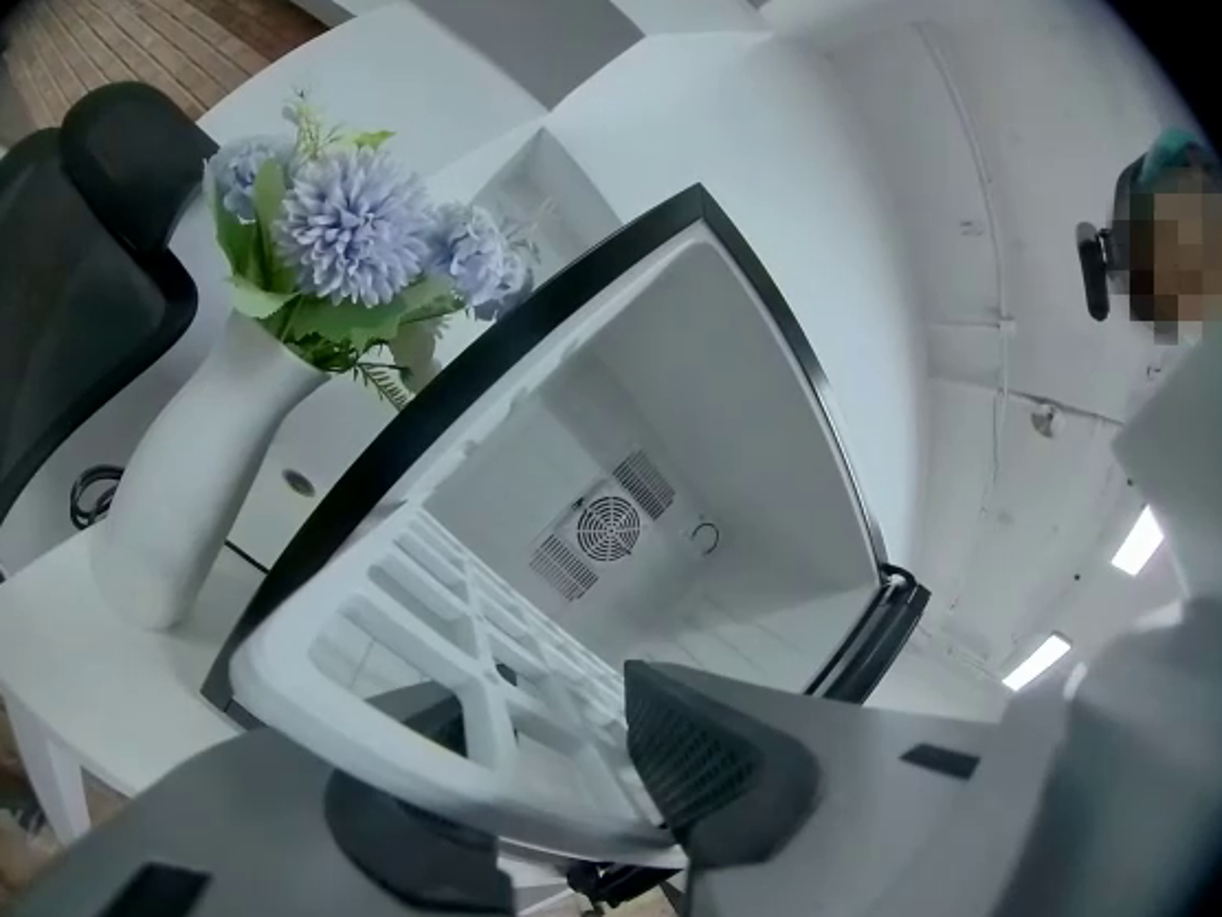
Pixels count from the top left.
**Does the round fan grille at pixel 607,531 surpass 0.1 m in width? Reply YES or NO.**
NO

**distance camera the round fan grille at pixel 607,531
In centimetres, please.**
38.7 cm

